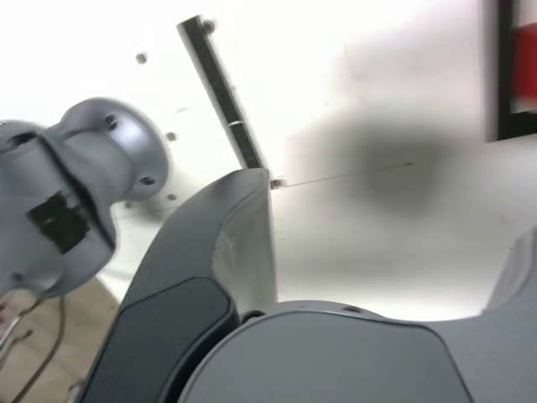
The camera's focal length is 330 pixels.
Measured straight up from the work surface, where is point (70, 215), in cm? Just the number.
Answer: 10.3
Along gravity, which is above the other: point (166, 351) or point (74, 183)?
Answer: point (166, 351)
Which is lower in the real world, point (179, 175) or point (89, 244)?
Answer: point (179, 175)
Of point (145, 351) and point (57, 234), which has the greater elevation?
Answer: point (145, 351)
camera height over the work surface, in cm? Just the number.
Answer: 24.4
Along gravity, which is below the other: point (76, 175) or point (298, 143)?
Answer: point (298, 143)
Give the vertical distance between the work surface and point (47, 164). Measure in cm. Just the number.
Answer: 9.7
